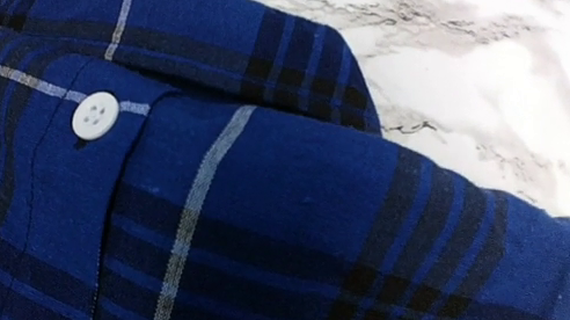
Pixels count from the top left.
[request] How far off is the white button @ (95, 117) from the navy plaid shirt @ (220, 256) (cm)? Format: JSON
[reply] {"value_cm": 4.5}
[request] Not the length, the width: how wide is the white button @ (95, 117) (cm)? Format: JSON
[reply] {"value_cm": 1.3}
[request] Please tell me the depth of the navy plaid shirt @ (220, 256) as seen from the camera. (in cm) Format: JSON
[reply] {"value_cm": 8.7}
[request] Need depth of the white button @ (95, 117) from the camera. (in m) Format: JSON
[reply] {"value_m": 0.092}
